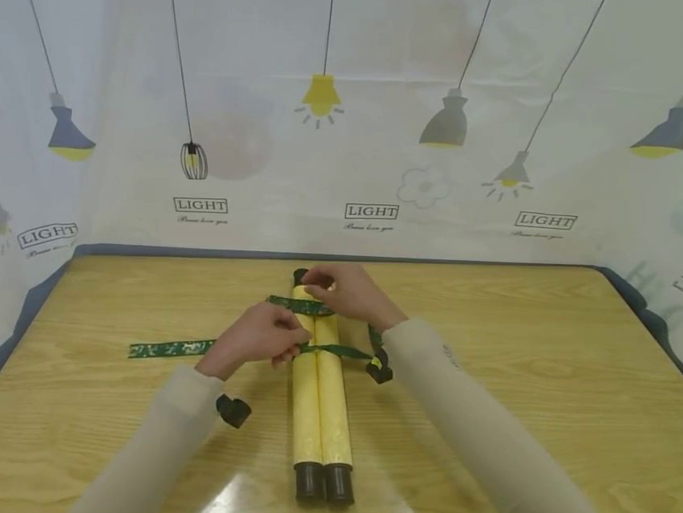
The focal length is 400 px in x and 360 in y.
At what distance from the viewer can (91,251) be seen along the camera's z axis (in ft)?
2.323

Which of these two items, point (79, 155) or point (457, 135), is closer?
point (79, 155)

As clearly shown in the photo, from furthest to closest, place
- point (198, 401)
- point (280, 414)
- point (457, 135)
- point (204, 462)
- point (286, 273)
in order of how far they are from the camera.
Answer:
point (286, 273) > point (457, 135) > point (280, 414) > point (204, 462) > point (198, 401)

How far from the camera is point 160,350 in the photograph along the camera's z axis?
0.586 m

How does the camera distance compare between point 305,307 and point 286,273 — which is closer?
point 305,307

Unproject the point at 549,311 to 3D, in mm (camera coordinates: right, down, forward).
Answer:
(341, 101, 730)

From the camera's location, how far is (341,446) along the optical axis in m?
0.485

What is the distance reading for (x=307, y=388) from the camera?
540 mm

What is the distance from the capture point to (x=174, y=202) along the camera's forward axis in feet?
2.136

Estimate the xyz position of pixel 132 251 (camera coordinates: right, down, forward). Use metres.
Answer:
(-0.400, -0.010, 0.724)

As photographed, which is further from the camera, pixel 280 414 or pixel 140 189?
pixel 140 189

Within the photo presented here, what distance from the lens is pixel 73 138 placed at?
507mm

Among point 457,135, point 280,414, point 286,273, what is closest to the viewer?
point 280,414

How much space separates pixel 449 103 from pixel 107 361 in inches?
25.53

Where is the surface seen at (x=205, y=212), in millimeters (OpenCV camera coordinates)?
(-235, -84, 669)

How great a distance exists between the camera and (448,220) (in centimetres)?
73.6

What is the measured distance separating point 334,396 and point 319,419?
0.040 metres

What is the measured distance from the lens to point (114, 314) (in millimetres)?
622

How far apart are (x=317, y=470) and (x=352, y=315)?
204 millimetres

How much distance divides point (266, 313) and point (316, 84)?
0.350m

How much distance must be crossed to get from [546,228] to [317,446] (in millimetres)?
555

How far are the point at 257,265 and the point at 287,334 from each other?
0.293m

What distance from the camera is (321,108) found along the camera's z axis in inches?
22.41
